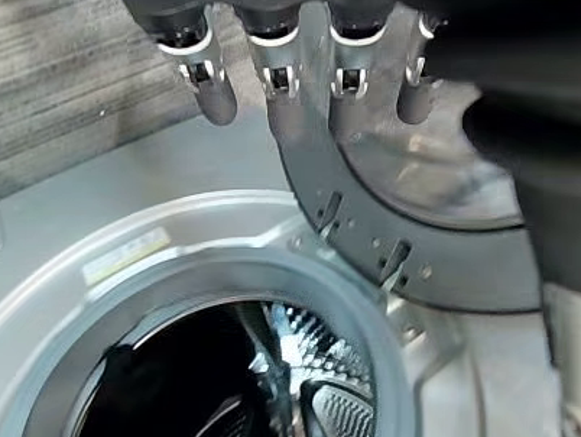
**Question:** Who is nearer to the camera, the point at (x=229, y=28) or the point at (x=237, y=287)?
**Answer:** the point at (x=237, y=287)

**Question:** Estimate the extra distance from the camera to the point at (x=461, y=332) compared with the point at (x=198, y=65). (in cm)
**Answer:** roughly 21.8 cm

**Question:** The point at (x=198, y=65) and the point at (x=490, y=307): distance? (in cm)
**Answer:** roughly 25.1 cm

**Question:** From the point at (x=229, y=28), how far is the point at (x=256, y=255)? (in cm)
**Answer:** roughly 30.5 cm

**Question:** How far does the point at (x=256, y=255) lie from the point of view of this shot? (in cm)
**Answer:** roughly 45.6 cm

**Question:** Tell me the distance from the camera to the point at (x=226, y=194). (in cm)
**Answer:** roughly 49.6 cm

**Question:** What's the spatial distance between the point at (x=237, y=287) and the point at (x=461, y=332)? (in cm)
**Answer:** roughly 22.4 cm

